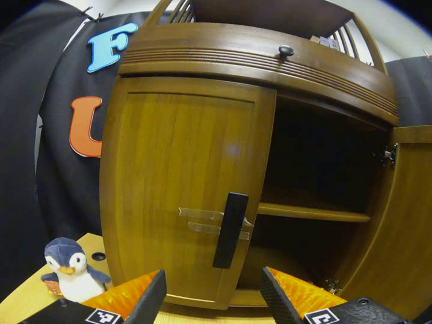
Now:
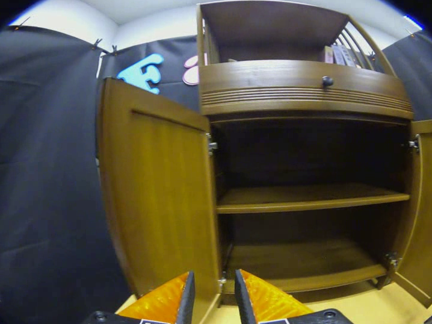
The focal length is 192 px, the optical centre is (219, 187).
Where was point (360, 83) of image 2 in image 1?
[336, 67]
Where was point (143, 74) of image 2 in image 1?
[112, 41]
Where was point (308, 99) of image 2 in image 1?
[257, 68]
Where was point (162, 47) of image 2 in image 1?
[142, 18]
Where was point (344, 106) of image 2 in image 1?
[302, 85]
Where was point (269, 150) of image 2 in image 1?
hidden
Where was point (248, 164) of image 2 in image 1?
hidden
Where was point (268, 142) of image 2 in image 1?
hidden
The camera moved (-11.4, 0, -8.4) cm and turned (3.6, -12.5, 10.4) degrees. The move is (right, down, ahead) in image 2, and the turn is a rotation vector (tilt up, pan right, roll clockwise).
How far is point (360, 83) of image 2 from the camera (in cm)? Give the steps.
Same point in image 1: (336, 67)
Lens distortion: too large to triangulate
Depth by eye ≈ 28.6 cm
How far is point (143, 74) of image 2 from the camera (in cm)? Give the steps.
Same point in image 1: (112, 41)
Lens distortion: too large to triangulate
Depth by eye ≈ 77.3 cm
